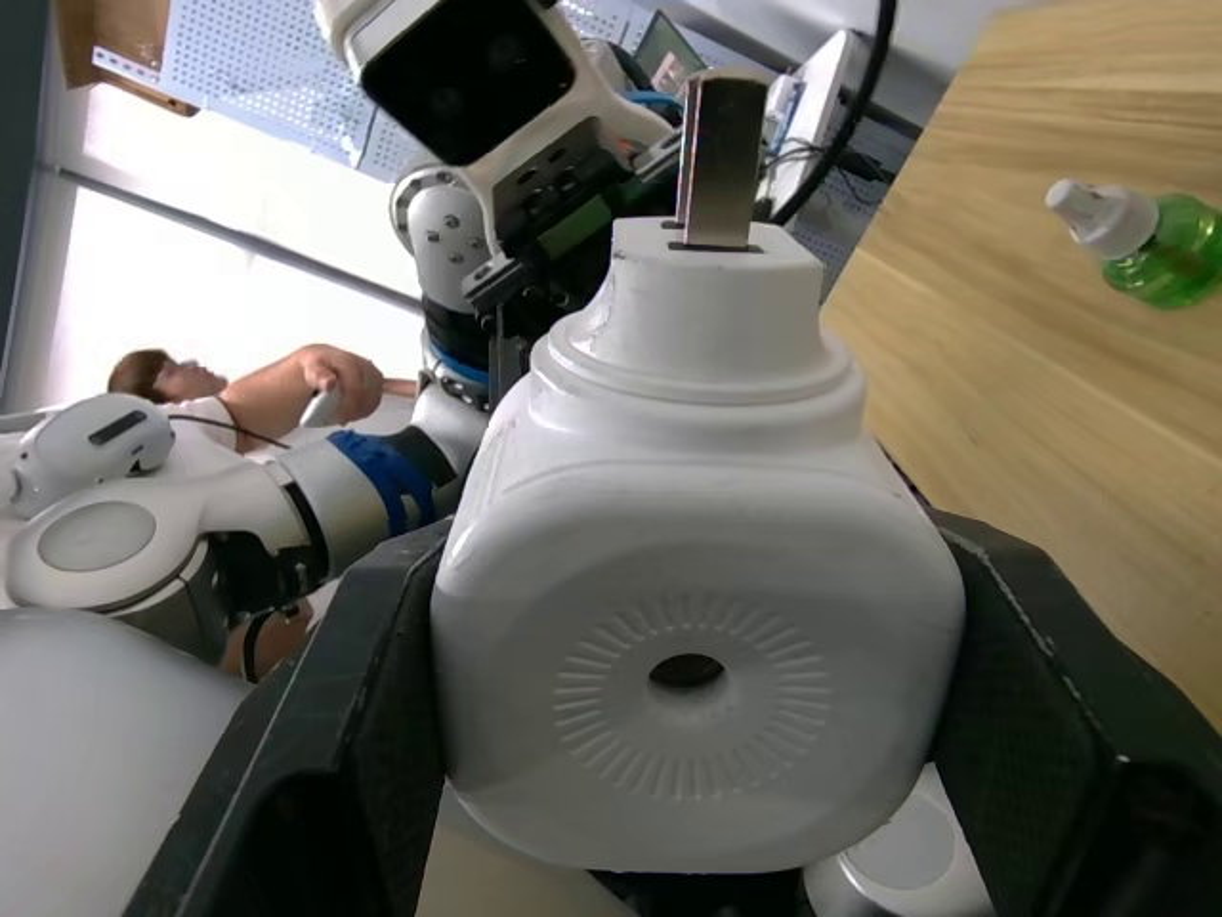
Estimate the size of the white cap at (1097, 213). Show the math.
Physical size: about 4.9 cm
Edge pixels: (1050, 190), (1149, 239)
Size in the image = sqrt((1149 - 1050)^2 + (239 - 190)^2) = 110 px
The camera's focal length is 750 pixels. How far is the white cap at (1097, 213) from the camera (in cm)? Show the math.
Distance = focal length * physical size / size in the image = 750 * 4.9 / 110 = 33.4 cm
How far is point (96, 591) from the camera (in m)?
0.247
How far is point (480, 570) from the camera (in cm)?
7.0
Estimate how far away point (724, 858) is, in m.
0.086
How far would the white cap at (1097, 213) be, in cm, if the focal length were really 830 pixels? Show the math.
Distance = focal length * physical size / size in the image = 830 * 4.9 / 110 = 37.0 cm
